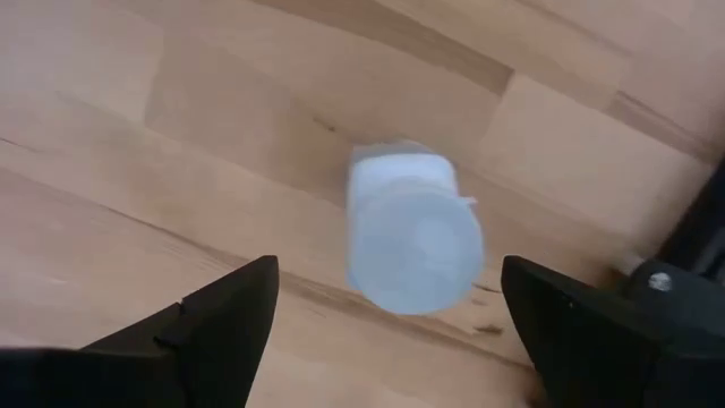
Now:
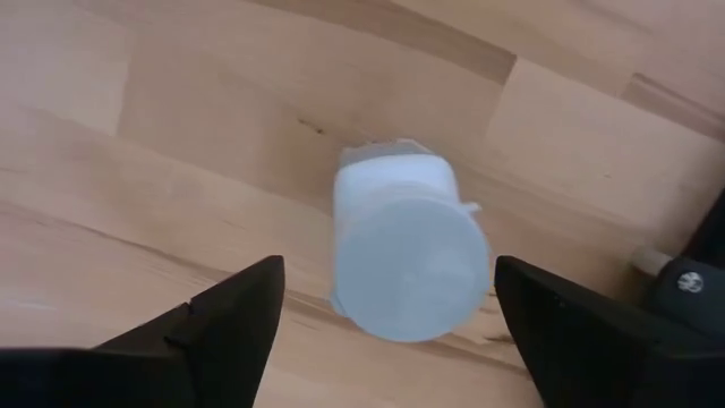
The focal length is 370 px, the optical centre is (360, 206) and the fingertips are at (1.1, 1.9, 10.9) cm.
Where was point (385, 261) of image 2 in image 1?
[395, 244]
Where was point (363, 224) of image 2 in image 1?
[375, 213]
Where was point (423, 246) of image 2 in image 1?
[427, 232]
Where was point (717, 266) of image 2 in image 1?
[684, 268]
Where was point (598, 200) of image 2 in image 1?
[582, 204]
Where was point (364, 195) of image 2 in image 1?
[376, 187]
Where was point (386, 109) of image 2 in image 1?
[393, 112]
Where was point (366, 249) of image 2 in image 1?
[379, 234]
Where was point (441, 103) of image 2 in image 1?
[443, 109]
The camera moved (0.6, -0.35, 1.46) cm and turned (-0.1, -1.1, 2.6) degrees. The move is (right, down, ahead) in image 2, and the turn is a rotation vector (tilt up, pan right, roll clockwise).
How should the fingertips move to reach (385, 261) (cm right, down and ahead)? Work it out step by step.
Same point in image 1: (395, 244)
Lens distortion: small
With the camera's turn undone = (395, 244) rotated by (0.1, 1.1, -2.6) degrees = (404, 242)
Disparity in x = 404 − 385 = 19 px
Pixels from centre = 404 − 360 = 44 px
Depth = (focal length × move right − pixels from centre × move ahead) / disparity = (370 × 0.6 − 44 × 1.46) / 19 = (222 − 64.24) / 19 = 157.76 / 19 = 8.3 cm
Right of the camera = (x − centre x) × depth / focal length = (385 − 360) × 8.3 / 370 = 0.6 cm
Down from the camera = (y − centre y) × depth / focal length = (261 − 206) × 8.3 / 370 = 1.2 cm
Offset = (right, down, depth) − fingertips = (0.6, 1.2, 8.3) − (1.1, 1.9, 10.9) = (-0.5, -0.7, -2.6) cm
Would the fingertips close on that exact spot? maybe
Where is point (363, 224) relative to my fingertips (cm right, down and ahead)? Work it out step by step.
Same point in image 1: (375, 213)
Lens distortion: small
With the camera's turn undone = (375, 213) rotated by (0.1, 1.1, -2.6) degrees = (382, 212)
Disparity in x = 382 − 363 = 19 px
Pixels from centre = 382 − 360 = 22 px
Depth = (focal length × move right − pixels from centre × move ahead) / disparity = (370 × 0.6 − 22 × 1.46) / 19 = (222 − 32.12) / 19 = 189.88 / 19 = 10.0 cm
Right of the camera = (x − centre x) × depth / focal length = (363 − 360) × 10.0 / 370 = 0.1 cm
Down from the camera = (y − centre y) × depth / focal length = (224 − 206) × 10.0 / 370 = 0.5 cm
Offset = (right, down, depth) − fingertips = (0.1, 0.5, 10.0) − (1.1, 1.9, 10.9) = (-1.0, -1.4, -0.9) cm
Would the fingertips close on that exact spot? maybe
